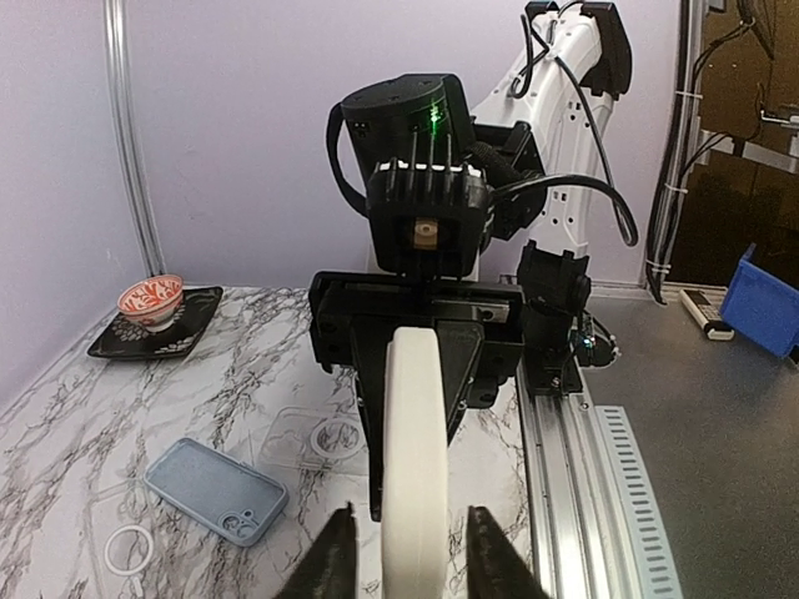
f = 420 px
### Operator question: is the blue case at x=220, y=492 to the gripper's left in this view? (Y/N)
Y

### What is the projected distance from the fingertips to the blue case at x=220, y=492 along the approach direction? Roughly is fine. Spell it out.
one hundred eighty-three millimetres

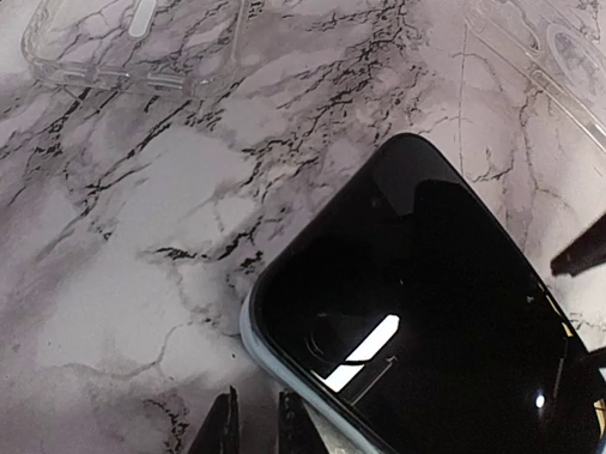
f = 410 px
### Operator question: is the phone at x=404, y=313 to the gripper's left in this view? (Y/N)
N

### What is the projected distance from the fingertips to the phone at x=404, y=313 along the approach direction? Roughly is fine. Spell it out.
eleven millimetres

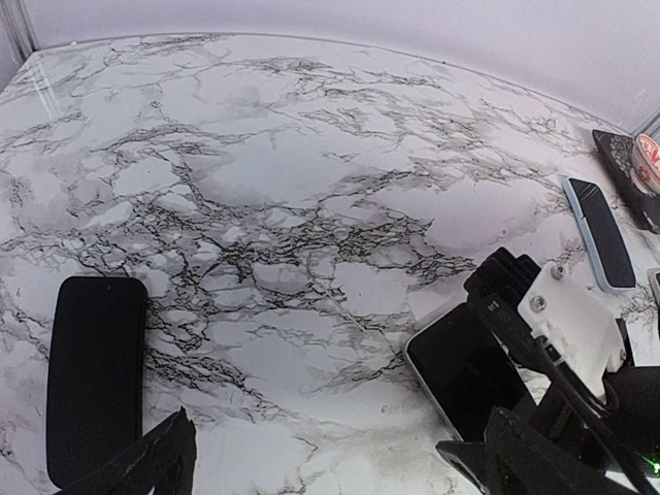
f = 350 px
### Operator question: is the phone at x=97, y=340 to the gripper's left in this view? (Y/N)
Y

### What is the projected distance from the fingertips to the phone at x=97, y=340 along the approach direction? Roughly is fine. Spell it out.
eighty-one millimetres

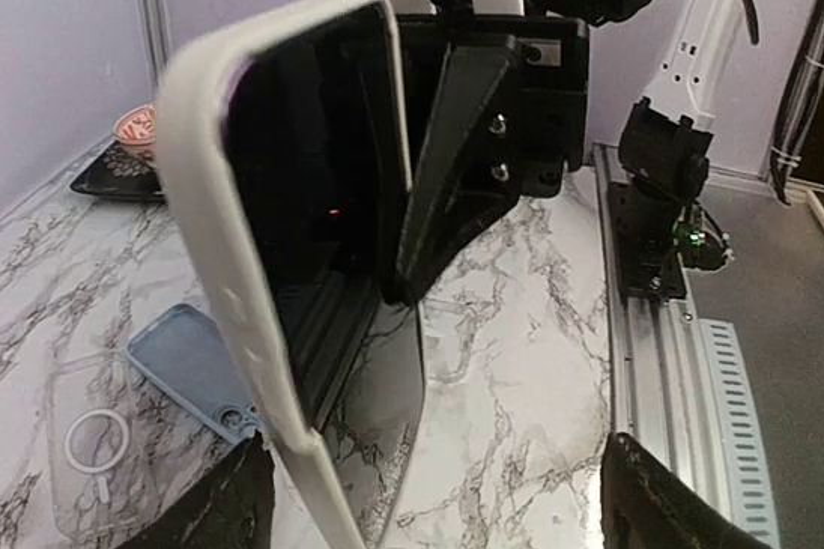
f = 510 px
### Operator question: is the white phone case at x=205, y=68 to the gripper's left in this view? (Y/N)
Y

